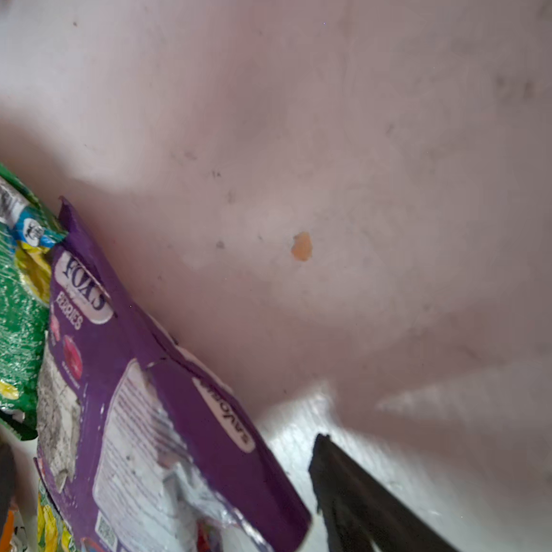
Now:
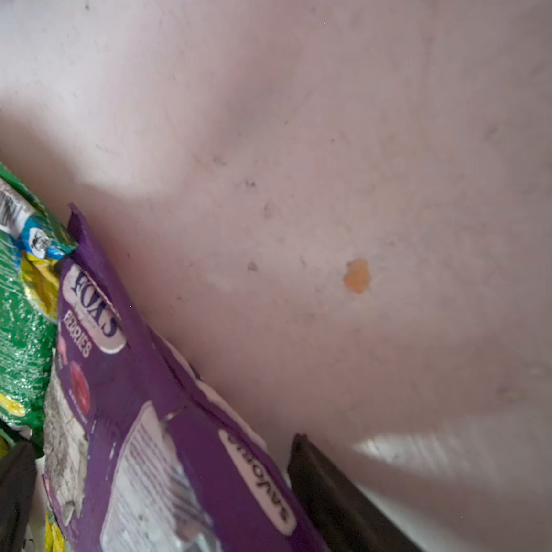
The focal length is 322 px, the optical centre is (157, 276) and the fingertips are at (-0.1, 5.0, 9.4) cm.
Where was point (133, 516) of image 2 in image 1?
[121, 459]
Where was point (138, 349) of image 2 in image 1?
[124, 317]
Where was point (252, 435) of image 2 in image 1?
[220, 383]
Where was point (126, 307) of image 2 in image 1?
[113, 283]
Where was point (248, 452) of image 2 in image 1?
[217, 394]
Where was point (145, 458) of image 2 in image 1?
[131, 405]
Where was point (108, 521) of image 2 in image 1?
[100, 472]
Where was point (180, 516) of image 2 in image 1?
[161, 449]
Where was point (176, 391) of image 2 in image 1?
[157, 350]
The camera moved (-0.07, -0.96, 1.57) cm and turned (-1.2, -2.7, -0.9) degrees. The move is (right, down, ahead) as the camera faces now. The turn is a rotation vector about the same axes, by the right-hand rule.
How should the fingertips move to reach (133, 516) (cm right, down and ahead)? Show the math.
In image 1: (121, 459)
Lens distortion: small
Corrected for the turn = (121, 459) rotated by (1.2, 2.7, 0.9) degrees = (134, 449)
Shift in y = 449 - 516 = -67 px
Pixels from centre = 449 - 276 = 173 px
Depth = (focal length * move down - pixels from centre * move ahead) / shift = (322 * (-0.96) - 173 * 1.57) / (-67) = (-309.12 - 271.61) / (-67) = -580.73 / (-67) = 8.7 cm
Right of the camera ~ -0.6 cm
Down from the camera ~ 6.1 cm
Offset = (right, down, depth) - fingertips = (-0.6, 6.1, 8.7) - (-0.1, 5.0, 9.4) = (-0.5, 1.1, -0.7) cm
Between the fingers? yes
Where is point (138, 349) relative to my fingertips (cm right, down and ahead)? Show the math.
In image 1: (124, 317)
Lens distortion: small
Corrected for the turn = (124, 317) rotated by (1.2, 2.7, 0.9) degrees = (139, 310)
Shift in y = 310 - 349 = -39 px
Pixels from centre = 310 - 276 = 34 px
Depth = (focal length * move down - pixels from centre * move ahead) / shift = (322 * (-0.96) - 34 * 1.57) / (-39) = (-309.12 - 53.38) / (-39) = -362.5 / (-39) = 9.3 cm
Right of the camera = (x - centre x) * depth / focal length = (138 - 157) * 9.3 / 322 = -0.5 cm
Down from the camera = (y - centre y) * depth / focal length = (349 - 276) * 9.3 / 322 = 2.1 cm
Offset = (right, down, depth) - fingertips = (-0.5, 2.1, 9.3) - (-0.1, 5.0, 9.4) = (-0.4, -2.9, -0.1) cm
Between the fingers? no
